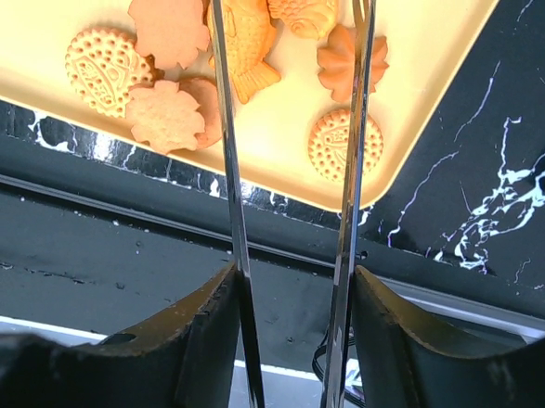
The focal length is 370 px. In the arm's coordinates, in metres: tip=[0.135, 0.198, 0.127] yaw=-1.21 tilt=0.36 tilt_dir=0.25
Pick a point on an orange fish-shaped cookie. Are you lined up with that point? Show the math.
Orange fish-shaped cookie: at (251, 34)
Going straight down, the gripper lands at: (290, 172)
Error right in the picture: about -0.020 m
Error up in the picture: about 0.086 m
Picture right, in the arm's axes = (cos(yaw), sin(yaw)) = (cos(-1.21), sin(-1.21)) = (0.353, -0.936)
Picture up, in the arm's axes = (-sin(yaw), cos(yaw)) = (0.936, 0.353)
Move = error right * picture right + error up * picture up = -0.020 * (0.353, -0.936) + 0.086 * (0.936, 0.353) = (0.073, 0.049) m
New position = tip + move = (0.135, 0.198) + (0.073, 0.049) = (0.208, 0.247) m
Distance to move = sqrt(0.073^2 + 0.049^2) = 0.088 m
Lined up (within 0.02 m)? 0.088 >= 0.02, so no
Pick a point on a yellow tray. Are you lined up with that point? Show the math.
Yellow tray: at (432, 34)
Going straight down, the gripper lands at: (290, 172)
Error right in the picture: about 0.085 m
Error up in the picture: about 0.086 m
Picture right, in the arm's axes = (cos(yaw), sin(yaw)) = (cos(-1.21), sin(-1.21)) = (0.353, -0.936)
Picture up, in the arm's axes = (-sin(yaw), cos(yaw)) = (0.936, 0.353)
Move = error right * picture right + error up * picture up = 0.085 * (0.353, -0.936) + 0.086 * (0.936, 0.353) = (0.111, -0.049) m
New position = tip + move = (0.135, 0.198) + (0.111, -0.049) = (0.246, 0.149) m
Distance to move = sqrt(0.111^2 + (-0.049)^2) = 0.121 m
Lined up (within 0.02 m)? 0.121 >= 0.02, so no
